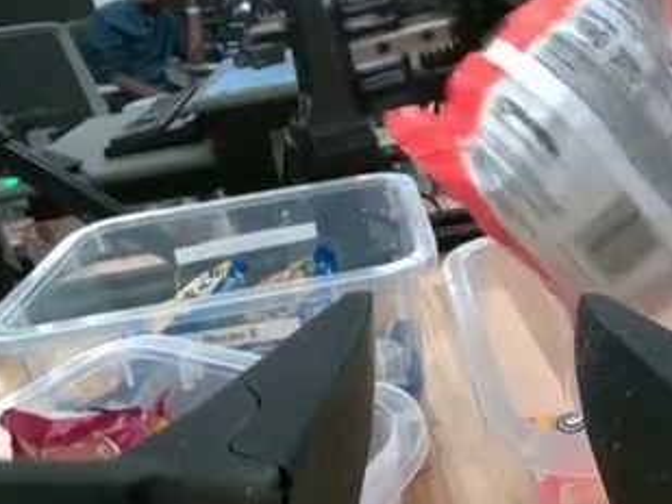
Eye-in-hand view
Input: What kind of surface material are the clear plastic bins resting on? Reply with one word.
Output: Wood
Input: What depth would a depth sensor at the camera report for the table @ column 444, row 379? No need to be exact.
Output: 0.53 metres.
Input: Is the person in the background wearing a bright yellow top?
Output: No, the person's top is blue.
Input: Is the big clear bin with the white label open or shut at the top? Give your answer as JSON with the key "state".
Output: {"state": "open"}
